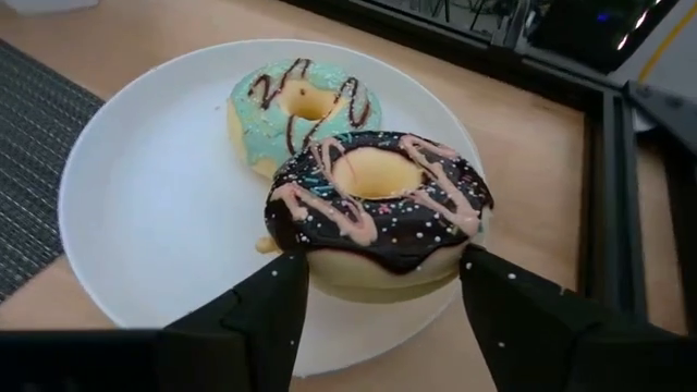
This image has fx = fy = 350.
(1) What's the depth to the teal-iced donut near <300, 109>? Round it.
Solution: 19 centimetres
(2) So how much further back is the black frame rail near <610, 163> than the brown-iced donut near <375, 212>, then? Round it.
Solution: 13 centimetres
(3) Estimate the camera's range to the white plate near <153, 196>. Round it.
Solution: 17 centimetres
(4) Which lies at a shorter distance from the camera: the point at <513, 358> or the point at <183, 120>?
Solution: the point at <513, 358>
